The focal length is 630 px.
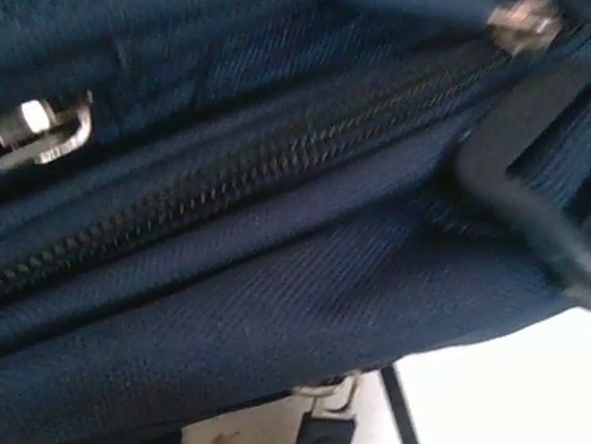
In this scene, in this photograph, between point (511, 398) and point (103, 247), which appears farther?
point (511, 398)

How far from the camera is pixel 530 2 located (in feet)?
0.343

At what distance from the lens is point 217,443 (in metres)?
0.118

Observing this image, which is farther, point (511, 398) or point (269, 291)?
point (511, 398)

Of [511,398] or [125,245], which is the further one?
[511,398]

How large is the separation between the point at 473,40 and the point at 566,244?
39mm

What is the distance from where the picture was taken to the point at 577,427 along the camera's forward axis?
134mm

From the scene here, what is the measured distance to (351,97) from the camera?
95 mm

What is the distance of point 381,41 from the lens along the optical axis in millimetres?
109

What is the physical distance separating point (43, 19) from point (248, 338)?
44 millimetres

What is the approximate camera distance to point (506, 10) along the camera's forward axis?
0.102m

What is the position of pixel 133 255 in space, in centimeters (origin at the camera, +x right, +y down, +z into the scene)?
(-2.1, 0.4, 8.0)

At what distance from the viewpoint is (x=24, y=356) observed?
0.240ft

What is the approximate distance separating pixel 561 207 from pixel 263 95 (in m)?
0.047

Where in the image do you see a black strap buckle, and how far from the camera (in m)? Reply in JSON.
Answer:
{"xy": [590, 210], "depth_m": 0.088}

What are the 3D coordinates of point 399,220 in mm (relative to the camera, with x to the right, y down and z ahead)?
(15, 0, 93)

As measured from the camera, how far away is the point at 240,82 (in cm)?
10.4

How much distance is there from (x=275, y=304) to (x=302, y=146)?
0.023m
